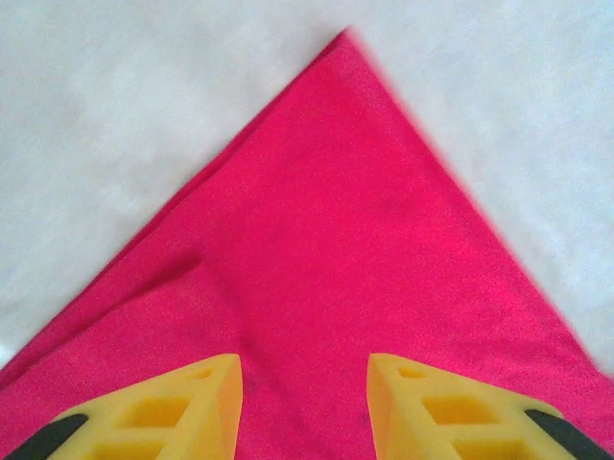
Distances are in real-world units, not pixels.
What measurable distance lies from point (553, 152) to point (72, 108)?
13.26 inches

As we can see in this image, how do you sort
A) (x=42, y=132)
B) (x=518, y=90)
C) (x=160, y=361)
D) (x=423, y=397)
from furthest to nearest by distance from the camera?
(x=518, y=90) > (x=160, y=361) > (x=42, y=132) > (x=423, y=397)

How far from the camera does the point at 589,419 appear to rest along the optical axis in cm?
36.2

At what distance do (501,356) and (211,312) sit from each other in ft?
0.79

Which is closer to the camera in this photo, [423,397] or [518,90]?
[423,397]

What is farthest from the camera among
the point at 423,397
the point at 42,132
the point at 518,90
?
the point at 518,90

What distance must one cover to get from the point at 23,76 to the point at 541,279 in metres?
0.38

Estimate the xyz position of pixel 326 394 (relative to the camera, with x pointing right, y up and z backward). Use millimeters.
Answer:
(17, -111, -254)

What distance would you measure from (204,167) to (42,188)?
81 millimetres

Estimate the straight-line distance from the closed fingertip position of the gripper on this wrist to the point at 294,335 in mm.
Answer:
153

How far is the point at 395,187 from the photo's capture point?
0.25 meters

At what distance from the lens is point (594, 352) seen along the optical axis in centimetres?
35.2

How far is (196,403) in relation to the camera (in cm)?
6.6

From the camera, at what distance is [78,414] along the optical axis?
63 millimetres

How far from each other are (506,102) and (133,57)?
0.25 meters

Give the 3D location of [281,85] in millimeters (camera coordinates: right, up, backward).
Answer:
(-12, 85, -220)

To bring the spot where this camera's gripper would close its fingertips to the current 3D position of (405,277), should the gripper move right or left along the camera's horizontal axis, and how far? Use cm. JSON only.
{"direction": "right", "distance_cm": 7.2}

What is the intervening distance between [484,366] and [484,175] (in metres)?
0.15

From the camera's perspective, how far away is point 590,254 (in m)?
0.33

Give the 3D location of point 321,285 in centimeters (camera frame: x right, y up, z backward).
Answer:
(1.3, -3.5, -24.4)

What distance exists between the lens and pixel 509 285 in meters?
0.30

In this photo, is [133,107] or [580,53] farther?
[580,53]

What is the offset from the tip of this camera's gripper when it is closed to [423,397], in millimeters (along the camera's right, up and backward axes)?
(22, 5, 24)

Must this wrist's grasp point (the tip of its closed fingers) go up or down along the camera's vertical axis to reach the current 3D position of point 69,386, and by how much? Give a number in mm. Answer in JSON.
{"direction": "down", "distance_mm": 49}

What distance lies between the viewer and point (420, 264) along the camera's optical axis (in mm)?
268

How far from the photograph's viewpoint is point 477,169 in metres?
0.28
